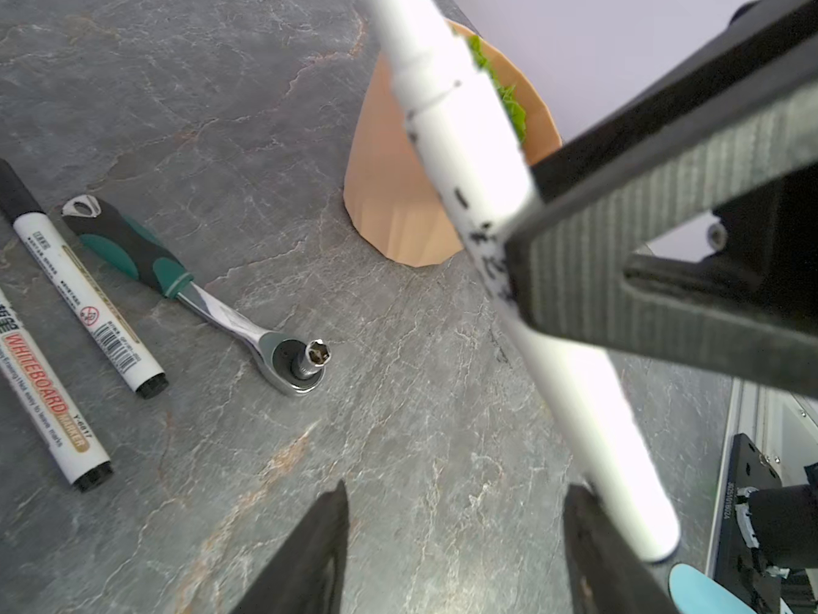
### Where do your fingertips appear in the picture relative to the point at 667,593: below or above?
In the picture, the fingertips are above the point at 667,593.

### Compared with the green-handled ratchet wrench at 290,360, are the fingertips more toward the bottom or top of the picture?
The fingertips are nearer the bottom of the picture than the green-handled ratchet wrench at 290,360.

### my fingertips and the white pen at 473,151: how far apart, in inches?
It measures 3.1 in.

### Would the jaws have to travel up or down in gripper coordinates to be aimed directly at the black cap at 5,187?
For pointing at the black cap at 5,187, the required vertical shift in the gripper's own frame is up.

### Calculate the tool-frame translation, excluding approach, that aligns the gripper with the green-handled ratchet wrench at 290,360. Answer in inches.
It's 3.4 in to the left and 2.2 in down in the gripper's frame.

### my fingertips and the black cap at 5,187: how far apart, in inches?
It measures 10.2 in.

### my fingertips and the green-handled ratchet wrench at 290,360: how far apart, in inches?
It measures 6.4 in.

